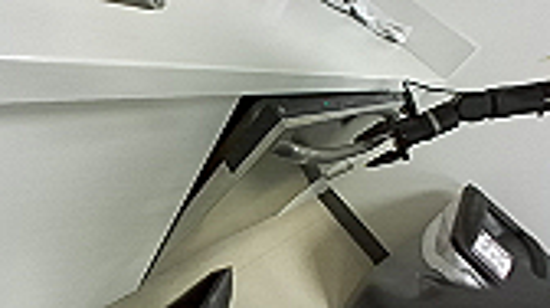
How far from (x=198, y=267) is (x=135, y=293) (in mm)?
233

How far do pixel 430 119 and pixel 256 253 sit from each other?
91.0 cm

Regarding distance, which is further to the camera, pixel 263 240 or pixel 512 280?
pixel 263 240

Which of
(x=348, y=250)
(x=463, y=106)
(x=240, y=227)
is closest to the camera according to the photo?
(x=463, y=106)

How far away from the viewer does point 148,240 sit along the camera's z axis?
66.2 centimetres

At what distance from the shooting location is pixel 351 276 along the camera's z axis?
1.471 m

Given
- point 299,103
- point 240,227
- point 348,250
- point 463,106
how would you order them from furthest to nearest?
1. point 348,250
2. point 240,227
3. point 463,106
4. point 299,103

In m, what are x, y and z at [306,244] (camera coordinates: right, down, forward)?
(0.156, 0.448, 1.480)

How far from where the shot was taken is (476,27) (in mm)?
1153

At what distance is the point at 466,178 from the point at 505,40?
0.561 metres

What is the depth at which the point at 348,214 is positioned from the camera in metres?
1.635

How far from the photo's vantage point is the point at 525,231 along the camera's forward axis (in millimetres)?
1200

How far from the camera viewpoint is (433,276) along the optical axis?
0.888 meters

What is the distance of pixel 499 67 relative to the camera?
114.4 cm

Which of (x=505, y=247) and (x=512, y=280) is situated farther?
(x=505, y=247)

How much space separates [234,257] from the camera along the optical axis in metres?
1.222

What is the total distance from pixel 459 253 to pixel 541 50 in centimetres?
83.5

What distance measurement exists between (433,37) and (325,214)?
1.031 metres

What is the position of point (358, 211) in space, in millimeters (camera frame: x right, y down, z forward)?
(452, 308, 1605)

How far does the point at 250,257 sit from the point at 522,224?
112.3 cm

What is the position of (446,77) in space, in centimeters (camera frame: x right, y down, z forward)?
(71.7, -32.2, 123.6)

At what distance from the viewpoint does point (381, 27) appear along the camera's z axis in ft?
3.721
